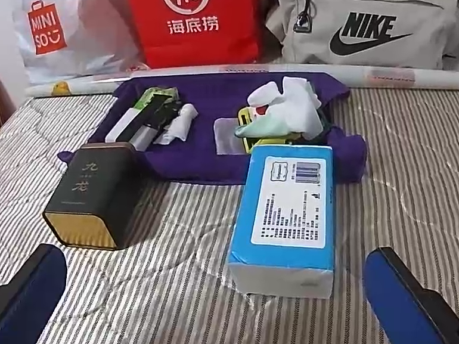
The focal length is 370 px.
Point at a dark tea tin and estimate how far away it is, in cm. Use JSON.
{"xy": [92, 196], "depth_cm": 37.7}
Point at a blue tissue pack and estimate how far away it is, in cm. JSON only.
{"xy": [286, 217], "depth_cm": 32.4}
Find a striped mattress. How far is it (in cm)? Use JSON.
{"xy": [435, 193], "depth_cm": 38.6}
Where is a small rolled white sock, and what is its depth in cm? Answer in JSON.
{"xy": [180, 124], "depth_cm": 52.7}
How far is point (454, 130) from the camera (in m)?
0.47
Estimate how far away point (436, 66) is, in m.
0.55
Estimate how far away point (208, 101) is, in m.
0.59
